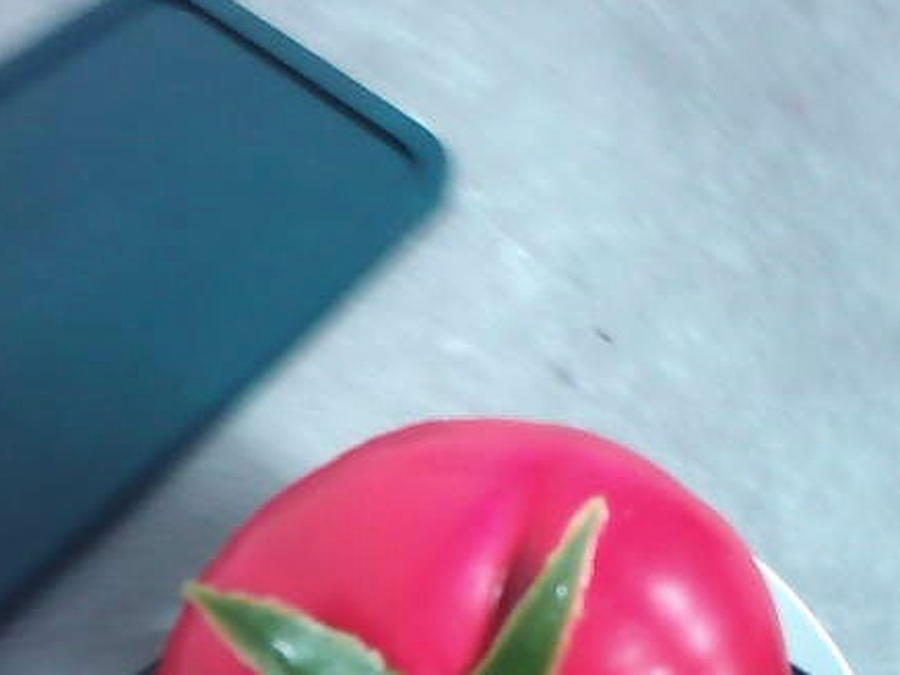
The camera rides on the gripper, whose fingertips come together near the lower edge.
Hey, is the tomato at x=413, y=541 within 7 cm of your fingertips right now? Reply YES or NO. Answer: YES
